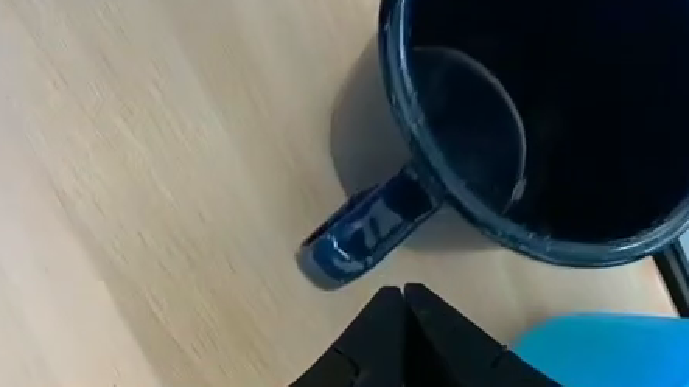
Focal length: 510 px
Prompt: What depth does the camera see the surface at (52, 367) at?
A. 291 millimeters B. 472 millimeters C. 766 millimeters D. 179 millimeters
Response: A. 291 millimeters

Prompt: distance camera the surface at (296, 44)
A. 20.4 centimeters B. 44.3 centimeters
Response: A. 20.4 centimeters

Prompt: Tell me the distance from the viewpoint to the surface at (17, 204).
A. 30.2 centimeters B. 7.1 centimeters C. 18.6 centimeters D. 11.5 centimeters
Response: A. 30.2 centimeters

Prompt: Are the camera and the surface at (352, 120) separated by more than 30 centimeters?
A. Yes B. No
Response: B. No

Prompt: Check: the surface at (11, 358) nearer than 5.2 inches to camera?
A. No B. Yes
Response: A. No

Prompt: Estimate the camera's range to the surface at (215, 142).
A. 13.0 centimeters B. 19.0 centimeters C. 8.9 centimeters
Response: B. 19.0 centimeters

